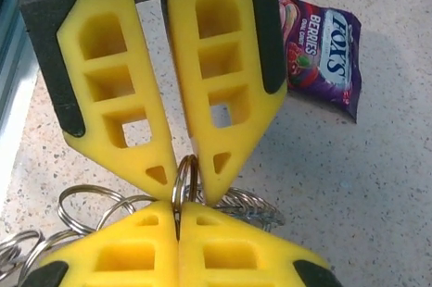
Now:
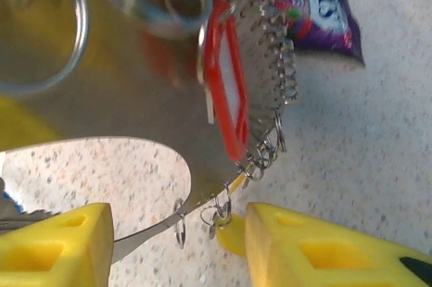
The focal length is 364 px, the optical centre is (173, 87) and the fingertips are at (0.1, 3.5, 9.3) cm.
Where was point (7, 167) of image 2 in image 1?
[20, 155]
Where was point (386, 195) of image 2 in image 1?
[340, 249]
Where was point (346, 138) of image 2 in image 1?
[320, 189]
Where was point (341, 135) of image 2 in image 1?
[316, 185]
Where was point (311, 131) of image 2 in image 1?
[291, 175]
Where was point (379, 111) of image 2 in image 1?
[356, 169]
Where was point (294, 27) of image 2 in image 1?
[301, 74]
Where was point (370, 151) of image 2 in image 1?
[338, 205]
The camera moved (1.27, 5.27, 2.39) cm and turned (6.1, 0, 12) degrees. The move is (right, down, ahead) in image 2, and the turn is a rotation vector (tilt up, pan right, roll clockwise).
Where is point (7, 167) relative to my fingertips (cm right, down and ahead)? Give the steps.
Match in image 1: (20, 155)
Lens distortion: small
Without the rotation = (20, 155) rotated by (-6.1, 0, -12) degrees = (37, 227)
Disparity in y = 227 - 167 = 60 px
Pixels from centre = 227 - 87 = 140 px
Depth = (focal length * move down - pixels from centre * move ahead) / disparity = (364 * 5.27 - 140 * 2.39) / 60 = (1918.28 - 334.6) / 60 = 1583.68 / 60 = 26.4 cm
Right of the camera = (x - centre x) * depth / focal length = (7 - 173) * 26.4 / 364 = -12.0 cm
Down from the camera = (y - centre y) * depth / focal length = (167 - 87) * 26.4 / 364 = 5.8 cm
From the fingertips = (right, down, depth) - fingertips = (-12.0, 5.8, 26.4) - (0.1, 3.5, 9.3) = (-12.1, 2.3, 17.1) cm
Between the fingers? no
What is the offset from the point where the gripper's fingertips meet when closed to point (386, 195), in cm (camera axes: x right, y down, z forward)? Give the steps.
Match in image 1: (340, 249)
Lens distortion: small
Without the rotation = (340, 249) rotated by (-6.1, 0, -12) degrees = (384, 256)
Disparity in y = 256 - 195 = 61 px
Pixels from centre = 256 - 87 = 169 px
Depth = (focal length * move down - pixels from centre * move ahead) / disparity = (364 * 5.27 - 169 * 2.39) / 61 = (1918.28 - 403.91) / 61 = 1514.37 / 61 = 24.8 cm
Right of the camera ≈ 14.6 cm
Down from the camera ≈ 7.5 cm
From the fingertips = (right, down, depth) - fingertips = (14.6, 7.5, 24.8) - (0.1, 3.5, 9.3) = (14.5, 4.0, 15.5) cm
Between the fingers? no
